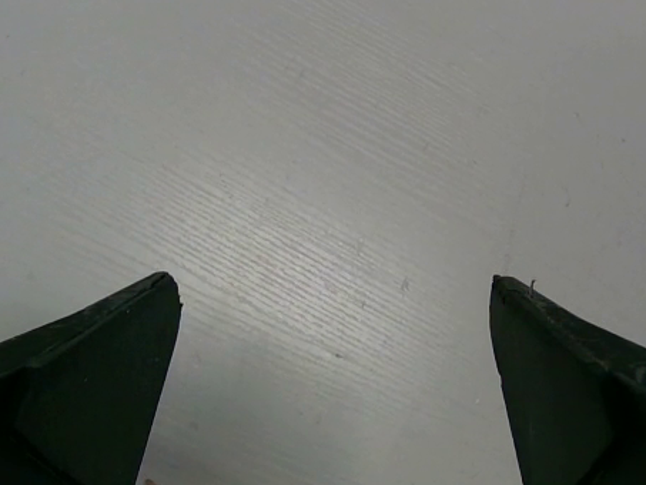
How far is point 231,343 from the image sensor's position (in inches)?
10.64

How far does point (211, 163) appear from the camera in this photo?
11.08 inches

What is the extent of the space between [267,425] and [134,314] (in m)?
0.164

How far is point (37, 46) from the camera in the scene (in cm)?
26.9

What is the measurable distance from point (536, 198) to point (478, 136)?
0.052 metres

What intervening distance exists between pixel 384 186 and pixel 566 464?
0.220 meters

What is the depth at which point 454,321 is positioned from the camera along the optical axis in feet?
0.989

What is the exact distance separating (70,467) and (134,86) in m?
0.220

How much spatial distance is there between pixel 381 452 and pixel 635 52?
31.1 centimetres

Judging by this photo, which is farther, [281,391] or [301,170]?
[301,170]

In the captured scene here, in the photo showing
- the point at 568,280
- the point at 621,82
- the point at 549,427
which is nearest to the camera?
the point at 549,427

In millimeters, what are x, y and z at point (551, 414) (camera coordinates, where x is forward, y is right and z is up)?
(102, 42, -32)

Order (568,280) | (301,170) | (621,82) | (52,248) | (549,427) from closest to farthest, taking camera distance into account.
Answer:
(549,427) < (52,248) < (301,170) < (568,280) < (621,82)

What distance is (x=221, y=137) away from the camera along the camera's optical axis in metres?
0.285

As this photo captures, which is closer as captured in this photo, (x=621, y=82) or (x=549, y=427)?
(x=549, y=427)

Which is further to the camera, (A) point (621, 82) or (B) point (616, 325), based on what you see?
(A) point (621, 82)

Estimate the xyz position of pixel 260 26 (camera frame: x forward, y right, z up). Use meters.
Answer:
(0.299, -0.034, 0.116)

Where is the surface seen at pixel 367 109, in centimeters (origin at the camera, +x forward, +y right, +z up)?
(30.8, 2.5, 7.4)

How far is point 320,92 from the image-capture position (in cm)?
30.2

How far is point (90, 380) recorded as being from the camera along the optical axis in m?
0.103

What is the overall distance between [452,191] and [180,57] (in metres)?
0.163

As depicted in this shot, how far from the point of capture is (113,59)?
277 millimetres

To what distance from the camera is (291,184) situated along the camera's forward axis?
290 mm
